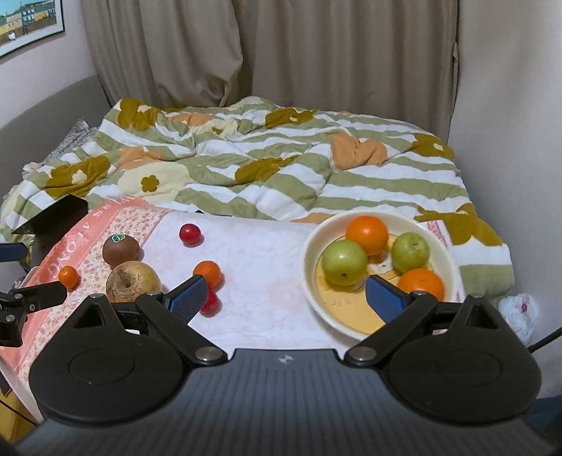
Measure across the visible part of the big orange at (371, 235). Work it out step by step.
Actual size: about 5.7 cm
Endpoints: (352, 220), (386, 247)
Size in pixels = sqrt((386 - 352)^2 + (247 - 220)^2) = 43 px
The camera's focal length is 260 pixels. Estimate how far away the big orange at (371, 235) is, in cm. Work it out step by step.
Distance = focal length * actual size / size in pixels = 260 * 5.7 / 43 = 34.5 cm
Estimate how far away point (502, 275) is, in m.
0.393
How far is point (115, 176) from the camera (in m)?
0.828
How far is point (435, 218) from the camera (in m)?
0.535
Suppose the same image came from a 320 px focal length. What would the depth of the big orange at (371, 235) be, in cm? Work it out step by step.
Distance = focal length * actual size / size in pixels = 320 * 5.7 / 43 = 42.4 cm
